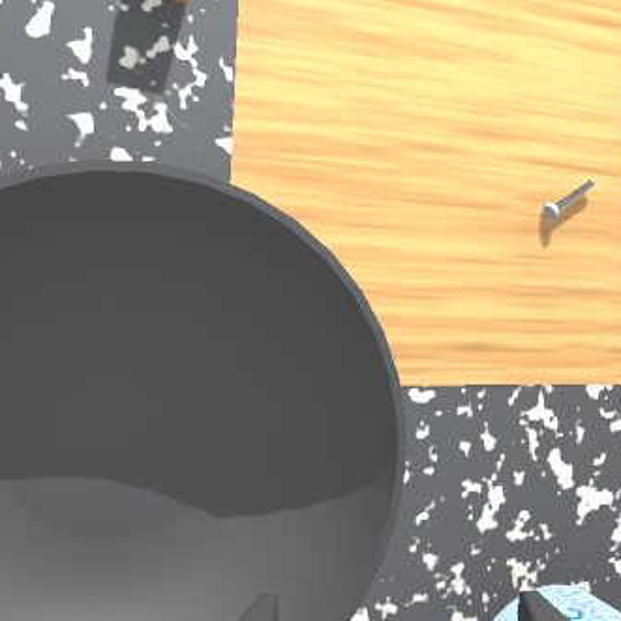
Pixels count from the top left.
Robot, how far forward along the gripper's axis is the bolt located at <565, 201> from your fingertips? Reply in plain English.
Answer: Something like 20.5 centimeters.
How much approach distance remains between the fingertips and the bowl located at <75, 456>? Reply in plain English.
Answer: Looks like 11.1 centimeters.
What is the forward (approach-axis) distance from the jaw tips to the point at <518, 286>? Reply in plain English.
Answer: 19.0 centimeters from the fingertips.
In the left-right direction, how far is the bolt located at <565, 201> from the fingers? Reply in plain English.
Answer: Close to 8.3 centimeters right.
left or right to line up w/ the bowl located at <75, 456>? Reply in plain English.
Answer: My answer: left.
